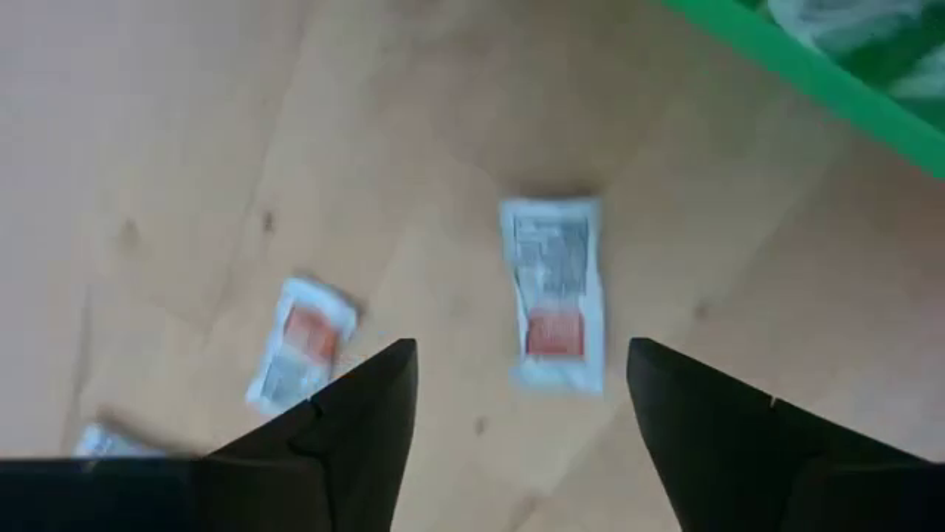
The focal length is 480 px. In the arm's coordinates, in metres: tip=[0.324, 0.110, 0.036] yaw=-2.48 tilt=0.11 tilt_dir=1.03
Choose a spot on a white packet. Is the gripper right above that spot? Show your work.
White packet: at (550, 228)
Going straight down, the gripper lands at: (523, 286)
Gap right in the picture ≈ 0.007 m
Gap up in the picture ≈ 0.019 m
Picture right, in the arm's axes = (cos(yaw), sin(yaw)) = (cos(-2.48), sin(-2.48)) = (-0.789, -0.614)
Picture up, in the arm's axes = (-sin(yaw), cos(yaw)) = (0.614, -0.789)
Move = gap right · picture right + gap up · picture up = 0.007 · (-0.789, -0.614) + 0.019 · (0.614, -0.789) = (0.006, -0.019) m
Target = tip + move = (0.324, 0.110) + (0.006, -0.019) = (0.330, 0.091) m
Distance to move = √(0.006² + (-0.019)²) = 0.01992 m
Lined up (within 0.02 m)? 0.01992 < 0.02, so yes
